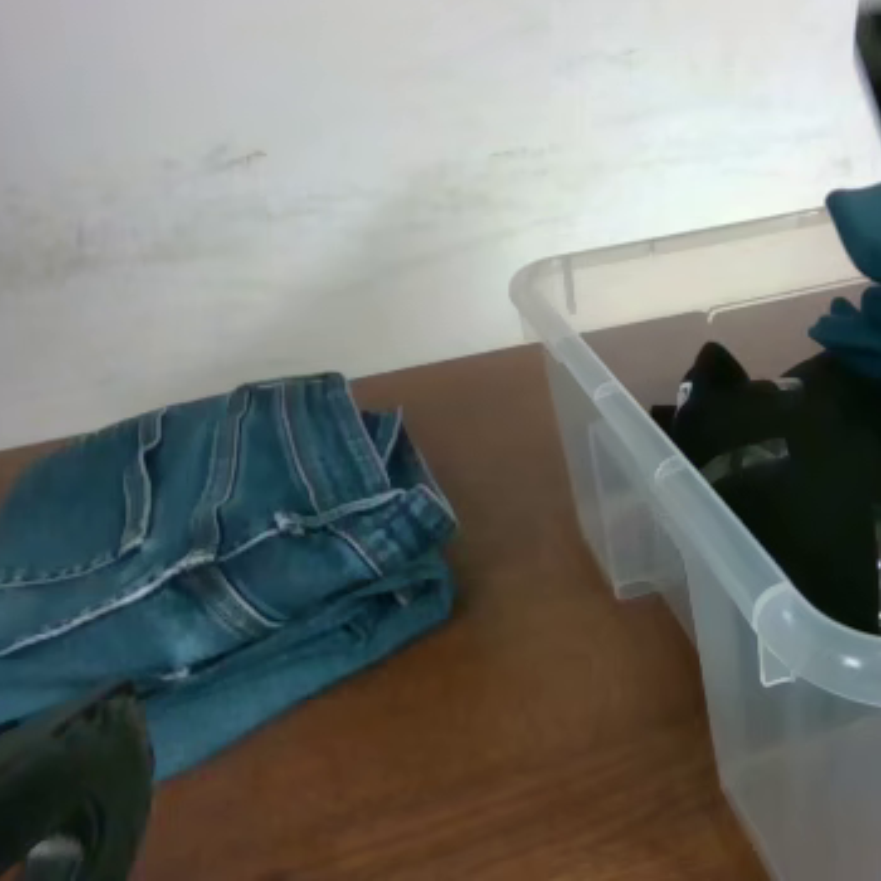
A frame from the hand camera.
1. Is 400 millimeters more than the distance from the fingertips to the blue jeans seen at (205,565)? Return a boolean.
true
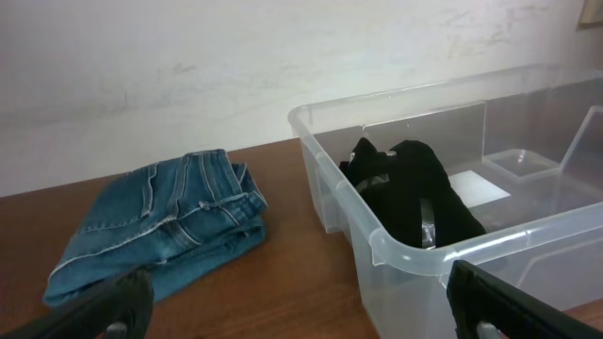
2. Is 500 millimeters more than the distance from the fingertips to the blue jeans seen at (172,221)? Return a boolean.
true
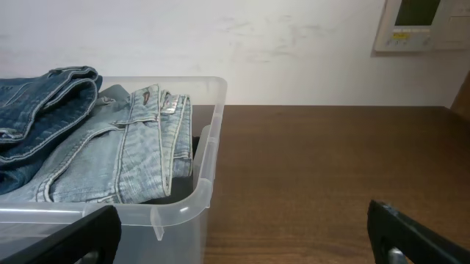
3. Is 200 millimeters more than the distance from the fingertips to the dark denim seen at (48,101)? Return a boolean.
false
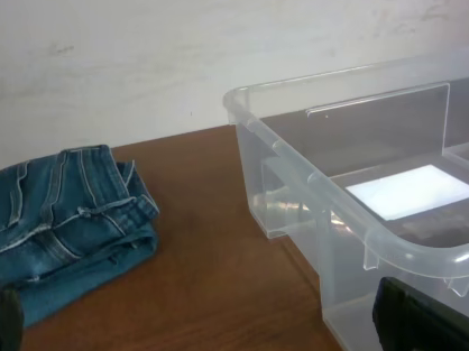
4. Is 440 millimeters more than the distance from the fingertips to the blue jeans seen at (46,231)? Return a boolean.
true
